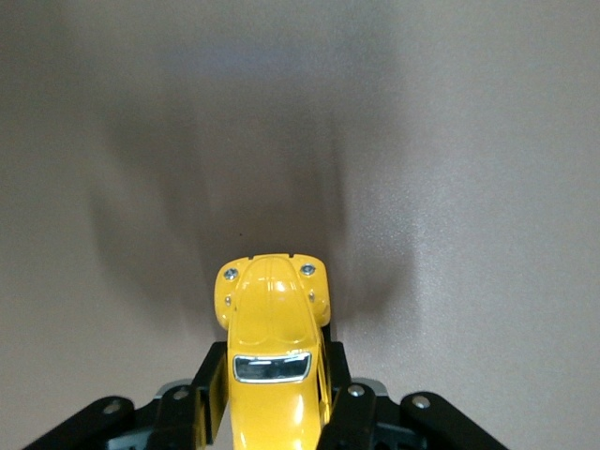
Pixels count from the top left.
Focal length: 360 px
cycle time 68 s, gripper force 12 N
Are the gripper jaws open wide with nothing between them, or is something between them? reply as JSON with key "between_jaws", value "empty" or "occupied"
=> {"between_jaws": "occupied"}
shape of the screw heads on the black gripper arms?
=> round
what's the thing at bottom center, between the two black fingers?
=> a yellow toy car
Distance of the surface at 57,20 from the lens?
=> Around 149 millimetres
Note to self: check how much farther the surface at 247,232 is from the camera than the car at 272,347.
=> Around 34 millimetres
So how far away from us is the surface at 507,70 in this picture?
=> Around 138 millimetres
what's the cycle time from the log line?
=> 68 s
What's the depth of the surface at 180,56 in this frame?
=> Around 147 millimetres
